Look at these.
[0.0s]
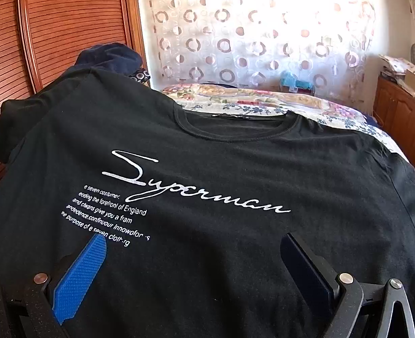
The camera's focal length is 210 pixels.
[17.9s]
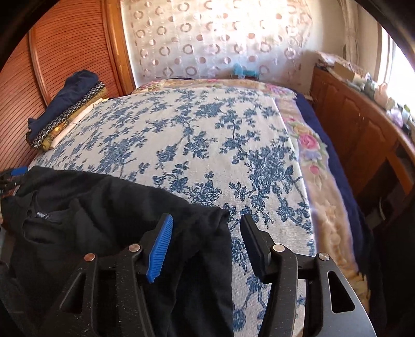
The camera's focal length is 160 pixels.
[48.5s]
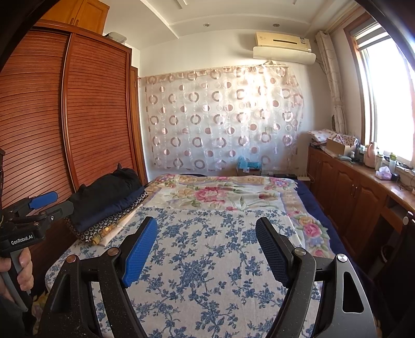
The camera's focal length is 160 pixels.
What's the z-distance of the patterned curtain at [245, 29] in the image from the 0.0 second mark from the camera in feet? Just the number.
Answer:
5.3
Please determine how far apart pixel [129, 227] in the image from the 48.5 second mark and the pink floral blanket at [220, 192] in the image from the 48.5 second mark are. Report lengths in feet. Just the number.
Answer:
2.9
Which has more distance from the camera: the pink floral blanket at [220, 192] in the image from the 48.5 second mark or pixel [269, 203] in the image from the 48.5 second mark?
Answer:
pink floral blanket at [220, 192] in the image from the 48.5 second mark
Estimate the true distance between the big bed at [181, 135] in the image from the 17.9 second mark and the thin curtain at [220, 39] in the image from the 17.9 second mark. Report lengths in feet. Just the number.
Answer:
6.2
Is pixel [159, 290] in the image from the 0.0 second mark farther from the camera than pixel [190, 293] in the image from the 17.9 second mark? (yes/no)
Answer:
yes
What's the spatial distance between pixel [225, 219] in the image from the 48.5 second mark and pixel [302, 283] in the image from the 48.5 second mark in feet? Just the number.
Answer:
1.3
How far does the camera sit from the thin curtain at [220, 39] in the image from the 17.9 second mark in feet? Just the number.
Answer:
4.5
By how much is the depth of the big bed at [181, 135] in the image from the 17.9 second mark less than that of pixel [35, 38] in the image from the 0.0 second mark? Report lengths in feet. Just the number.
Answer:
0.9
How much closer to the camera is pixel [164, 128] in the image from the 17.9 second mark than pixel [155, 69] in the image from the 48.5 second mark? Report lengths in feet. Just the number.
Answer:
5.5
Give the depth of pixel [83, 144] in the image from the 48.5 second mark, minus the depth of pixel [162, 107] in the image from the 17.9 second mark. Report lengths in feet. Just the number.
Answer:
1.6
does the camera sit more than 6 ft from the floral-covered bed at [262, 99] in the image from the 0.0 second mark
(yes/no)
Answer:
no
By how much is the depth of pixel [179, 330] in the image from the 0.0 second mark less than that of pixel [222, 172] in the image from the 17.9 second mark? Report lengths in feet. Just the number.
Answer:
0.2
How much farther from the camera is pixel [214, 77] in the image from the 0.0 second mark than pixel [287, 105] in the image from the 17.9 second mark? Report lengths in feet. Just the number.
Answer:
3.5
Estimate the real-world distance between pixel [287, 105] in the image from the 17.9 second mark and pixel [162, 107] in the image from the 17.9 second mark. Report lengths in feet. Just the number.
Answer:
3.1
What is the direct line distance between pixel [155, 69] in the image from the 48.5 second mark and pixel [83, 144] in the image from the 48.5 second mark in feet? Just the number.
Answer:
5.9
